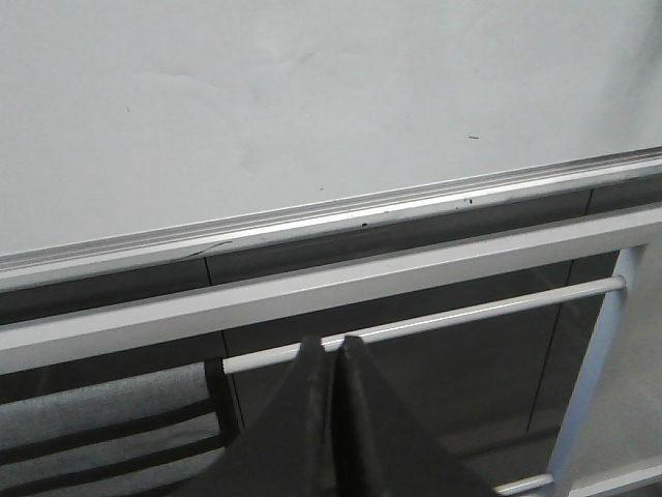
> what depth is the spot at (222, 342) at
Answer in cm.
32.8 centimetres.
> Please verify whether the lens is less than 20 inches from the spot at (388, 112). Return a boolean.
True
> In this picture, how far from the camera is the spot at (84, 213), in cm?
25.0 centimetres.
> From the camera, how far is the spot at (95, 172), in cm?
24.0 centimetres.
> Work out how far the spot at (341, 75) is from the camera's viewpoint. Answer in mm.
240 millimetres.
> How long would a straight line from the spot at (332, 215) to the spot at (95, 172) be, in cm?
11.9 centimetres.
